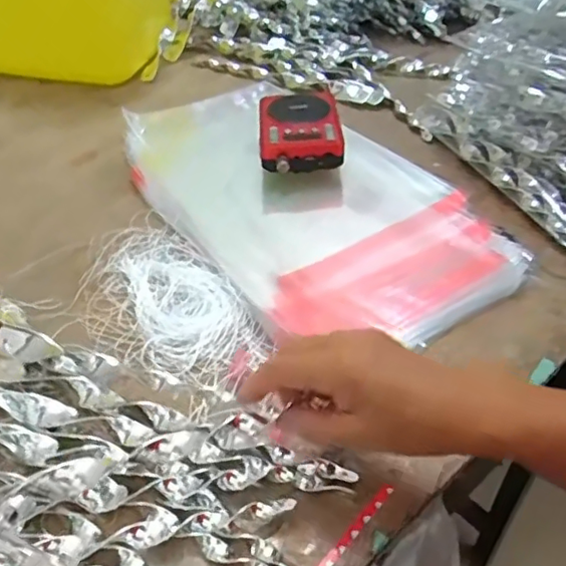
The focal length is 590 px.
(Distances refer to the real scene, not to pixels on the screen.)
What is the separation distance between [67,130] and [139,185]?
198 mm

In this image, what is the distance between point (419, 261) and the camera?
1.764ft

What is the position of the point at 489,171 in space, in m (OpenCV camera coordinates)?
(0.225, -0.122, 0.648)

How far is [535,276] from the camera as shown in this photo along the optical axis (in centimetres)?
54.0

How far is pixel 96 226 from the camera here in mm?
624

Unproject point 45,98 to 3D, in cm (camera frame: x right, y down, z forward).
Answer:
(-34.2, -26.6, 85.5)

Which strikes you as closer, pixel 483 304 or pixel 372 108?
pixel 483 304

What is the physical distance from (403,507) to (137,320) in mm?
267

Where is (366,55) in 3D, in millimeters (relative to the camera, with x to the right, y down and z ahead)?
(124, -337, 879)

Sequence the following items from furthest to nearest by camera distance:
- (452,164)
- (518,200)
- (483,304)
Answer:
(452,164), (518,200), (483,304)

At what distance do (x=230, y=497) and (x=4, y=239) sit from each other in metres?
0.390

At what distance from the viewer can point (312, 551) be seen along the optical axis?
36.9cm

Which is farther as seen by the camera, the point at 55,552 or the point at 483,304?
the point at 483,304

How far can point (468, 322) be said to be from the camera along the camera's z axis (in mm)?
497

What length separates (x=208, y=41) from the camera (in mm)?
963

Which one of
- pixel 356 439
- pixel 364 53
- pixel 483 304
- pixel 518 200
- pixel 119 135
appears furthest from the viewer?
pixel 364 53

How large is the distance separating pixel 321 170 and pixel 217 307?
8.93 inches

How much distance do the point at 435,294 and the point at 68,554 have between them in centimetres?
34.1

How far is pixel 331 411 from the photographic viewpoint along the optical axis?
0.353 m

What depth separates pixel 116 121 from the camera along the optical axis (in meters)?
0.792

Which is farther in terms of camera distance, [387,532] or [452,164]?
[452,164]

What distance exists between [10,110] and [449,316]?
66.7cm

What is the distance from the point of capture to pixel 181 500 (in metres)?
0.385
